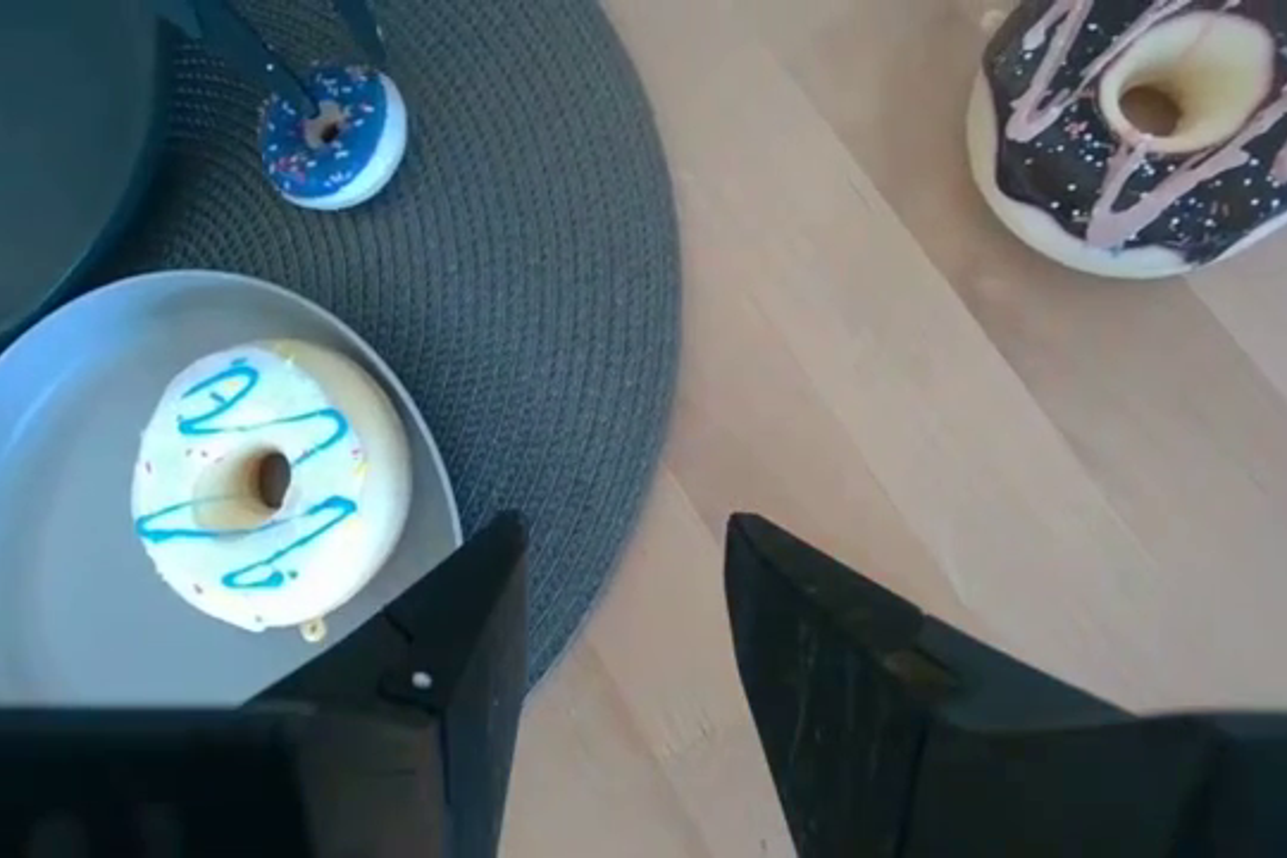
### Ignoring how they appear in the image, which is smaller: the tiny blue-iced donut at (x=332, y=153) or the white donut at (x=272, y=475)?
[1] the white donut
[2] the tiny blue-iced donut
2

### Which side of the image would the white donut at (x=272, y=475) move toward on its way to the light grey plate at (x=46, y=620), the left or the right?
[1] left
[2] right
1

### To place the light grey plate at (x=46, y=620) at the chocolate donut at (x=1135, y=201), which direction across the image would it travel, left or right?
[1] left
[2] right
2

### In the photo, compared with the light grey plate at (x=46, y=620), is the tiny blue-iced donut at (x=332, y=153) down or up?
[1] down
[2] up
2

